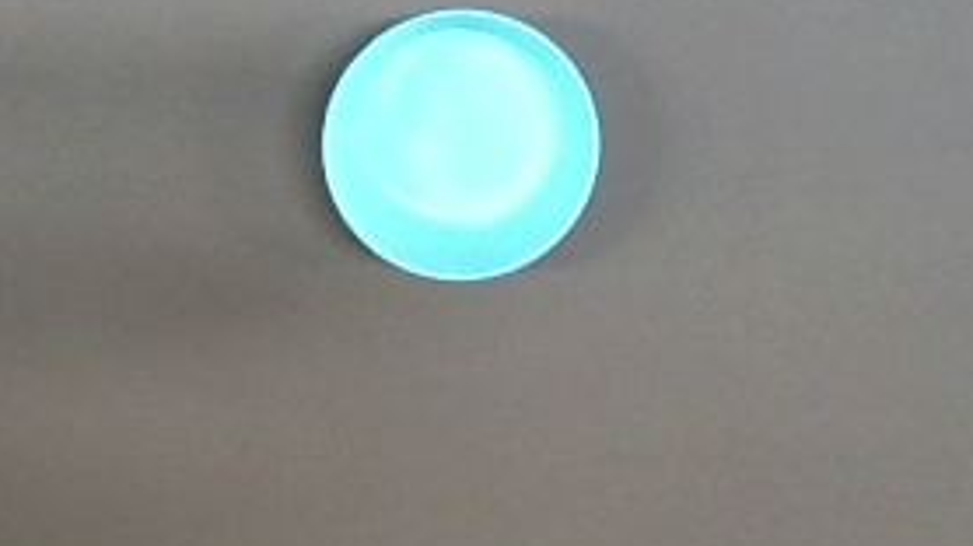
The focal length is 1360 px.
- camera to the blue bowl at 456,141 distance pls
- 61.8 centimeters
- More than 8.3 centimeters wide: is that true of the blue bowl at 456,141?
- yes
